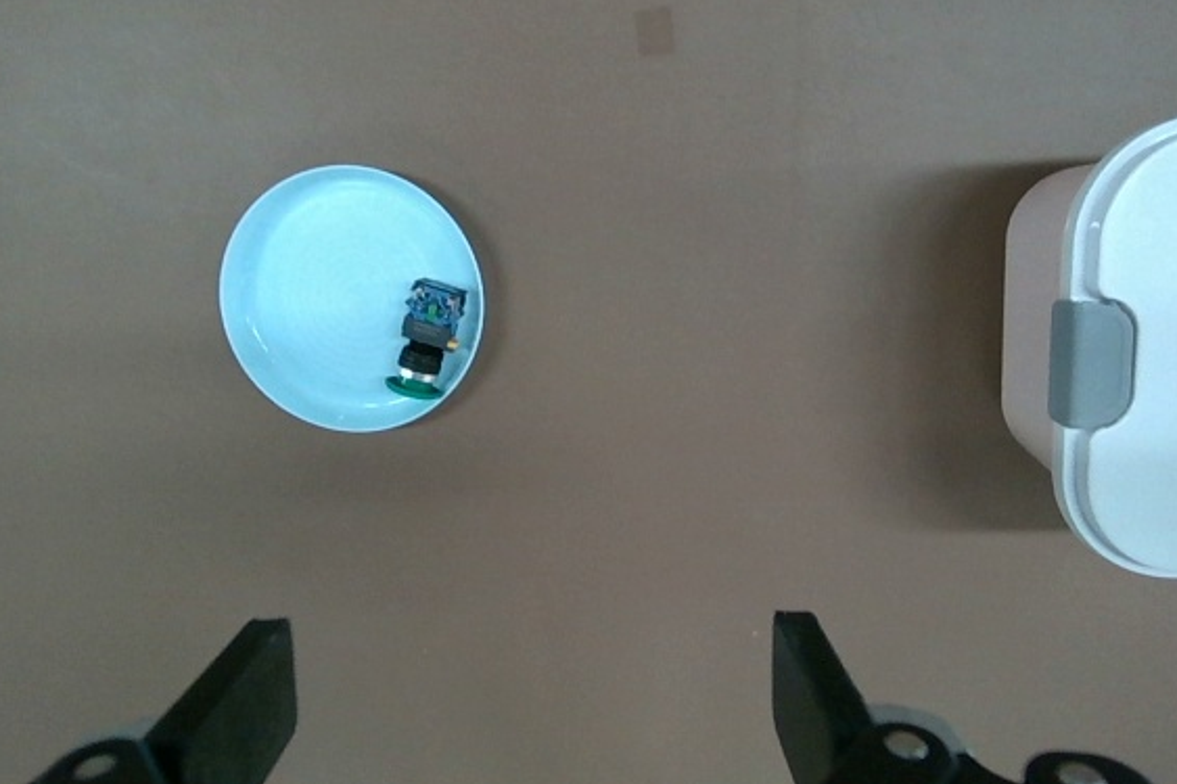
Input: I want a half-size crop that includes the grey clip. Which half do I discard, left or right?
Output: left
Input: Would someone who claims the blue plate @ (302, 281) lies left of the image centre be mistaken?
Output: no
